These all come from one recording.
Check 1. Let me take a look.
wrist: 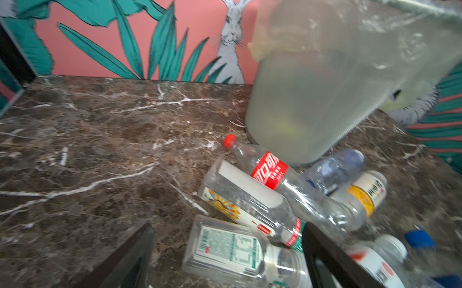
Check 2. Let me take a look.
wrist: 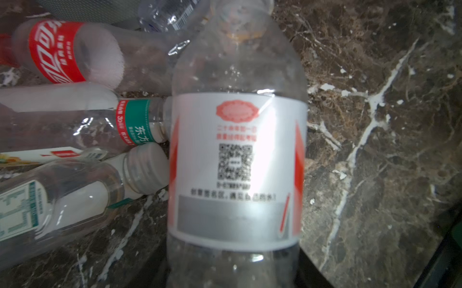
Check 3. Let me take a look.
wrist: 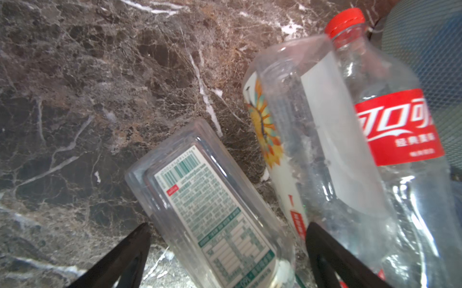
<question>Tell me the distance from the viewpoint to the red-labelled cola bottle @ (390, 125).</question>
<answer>0.111 metres.</answer>
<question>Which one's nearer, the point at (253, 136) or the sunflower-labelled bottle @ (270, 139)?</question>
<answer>The sunflower-labelled bottle @ (270, 139).</answer>
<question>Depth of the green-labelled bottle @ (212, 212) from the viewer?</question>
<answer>0.084 metres.</answer>
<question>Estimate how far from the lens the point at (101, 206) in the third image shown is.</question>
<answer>0.132 metres.</answer>
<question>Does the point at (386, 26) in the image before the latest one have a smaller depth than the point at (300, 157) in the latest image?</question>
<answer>No.</answer>
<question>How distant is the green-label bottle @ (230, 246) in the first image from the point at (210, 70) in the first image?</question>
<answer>0.487 metres.</answer>
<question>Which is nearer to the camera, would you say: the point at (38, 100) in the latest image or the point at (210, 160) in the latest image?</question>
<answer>The point at (210, 160) in the latest image.</answer>
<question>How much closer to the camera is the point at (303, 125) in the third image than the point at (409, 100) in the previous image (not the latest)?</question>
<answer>0.082 metres.</answer>
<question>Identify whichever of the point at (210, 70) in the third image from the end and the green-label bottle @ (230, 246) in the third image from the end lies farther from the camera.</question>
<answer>The point at (210, 70) in the third image from the end.</answer>
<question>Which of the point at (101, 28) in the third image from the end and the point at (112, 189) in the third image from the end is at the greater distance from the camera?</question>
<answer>The point at (101, 28) in the third image from the end.</answer>
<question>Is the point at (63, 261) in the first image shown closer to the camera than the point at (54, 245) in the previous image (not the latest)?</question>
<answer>No.</answer>
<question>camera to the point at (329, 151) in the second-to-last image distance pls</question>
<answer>0.169 metres.</answer>
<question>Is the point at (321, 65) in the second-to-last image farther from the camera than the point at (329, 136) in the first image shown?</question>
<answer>No.</answer>
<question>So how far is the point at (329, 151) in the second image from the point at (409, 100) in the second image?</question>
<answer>0.107 metres.</answer>
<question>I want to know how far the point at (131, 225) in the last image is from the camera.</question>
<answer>0.132 metres.</answer>
